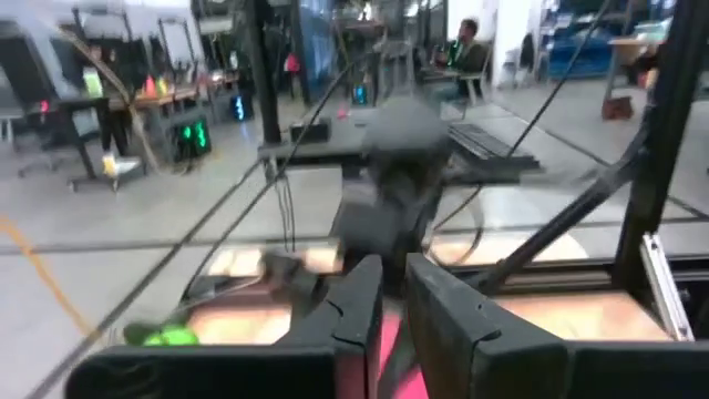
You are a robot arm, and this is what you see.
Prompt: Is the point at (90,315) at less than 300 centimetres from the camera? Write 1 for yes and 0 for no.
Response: 1

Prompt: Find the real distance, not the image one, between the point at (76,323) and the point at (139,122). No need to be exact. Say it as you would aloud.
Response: Two hundred seventy-one centimetres

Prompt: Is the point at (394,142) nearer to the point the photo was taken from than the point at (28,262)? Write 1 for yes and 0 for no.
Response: 1

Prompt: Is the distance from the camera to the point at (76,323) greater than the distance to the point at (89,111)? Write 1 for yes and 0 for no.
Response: 0

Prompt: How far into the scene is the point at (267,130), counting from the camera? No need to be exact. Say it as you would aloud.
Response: One hundred three centimetres

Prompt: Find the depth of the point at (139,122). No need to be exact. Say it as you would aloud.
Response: Three hundred ninety-two centimetres

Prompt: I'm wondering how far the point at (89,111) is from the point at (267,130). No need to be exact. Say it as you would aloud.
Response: Three hundred sixty-nine centimetres

